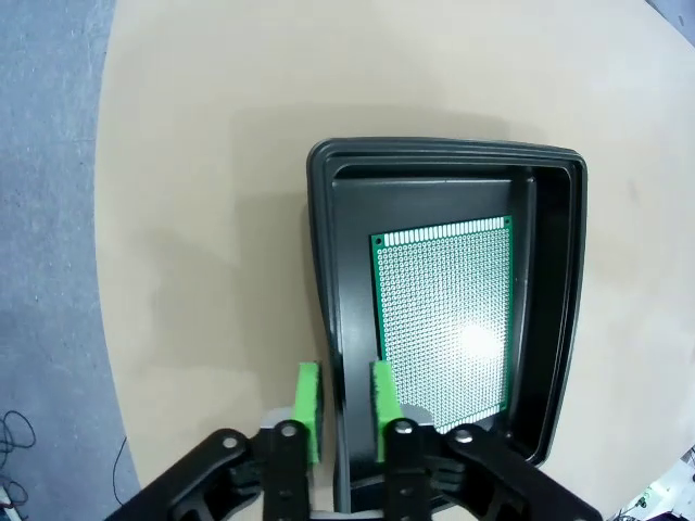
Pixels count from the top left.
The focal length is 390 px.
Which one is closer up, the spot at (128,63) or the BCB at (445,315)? Should be the spot at (128,63).
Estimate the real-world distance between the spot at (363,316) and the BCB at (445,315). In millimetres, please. Estimated: 44 mm.
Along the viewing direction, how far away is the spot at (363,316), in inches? It's roughly 6.9 in from the lens.
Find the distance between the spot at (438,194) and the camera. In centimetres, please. Depth: 17.0 cm.
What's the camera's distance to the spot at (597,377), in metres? It's roughly 0.257 m from the lens.
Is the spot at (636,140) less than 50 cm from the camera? yes
